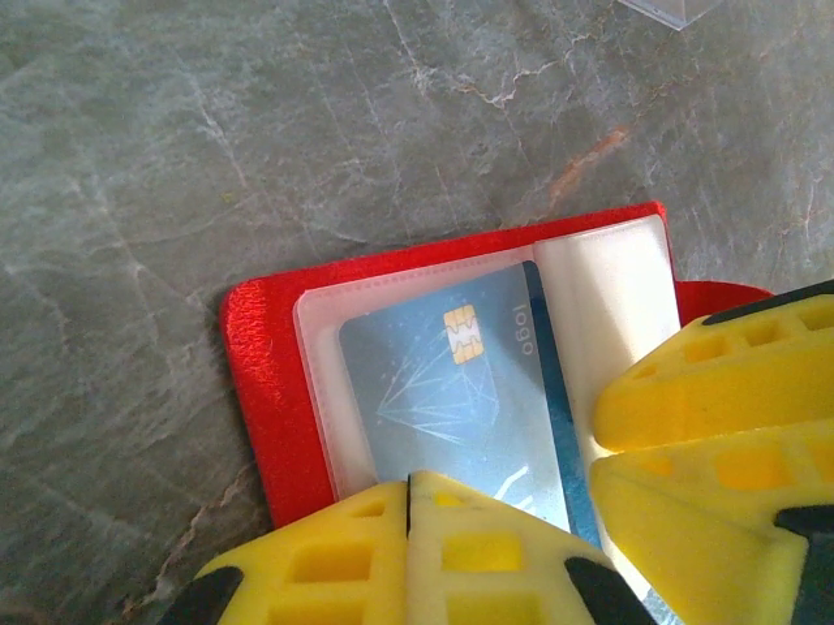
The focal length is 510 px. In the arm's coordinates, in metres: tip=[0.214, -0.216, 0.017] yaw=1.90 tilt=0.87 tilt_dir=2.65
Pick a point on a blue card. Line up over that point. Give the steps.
Blue card: pixel (450, 365)
Spot straight below the gripper: (385, 493)
Gap right in the image ≈ 0.012 m
Gap up in the image ≈ 0.025 m
Image right, in the arm's axes = (cos(yaw), sin(yaw)) = (cos(1.90), sin(1.90)) = (-0.323, 0.946)
Image up, in the arm's axes = (-sin(yaw), cos(yaw)) = (-0.946, -0.323)
Move = gap right × image right + gap up × image up = 0.012 × (-0.323, 0.946) + 0.025 × (-0.946, -0.323) = (-0.028, 0.003) m
Goal = tip + move = (0.214, -0.216) + (-0.028, 0.003) = (0.186, -0.213) m
Distance to move = √((-0.028)² + 0.003²) = 0.028 m
Already lined up (within 0.02 m)? 0.028 ≥ 0.02, so no
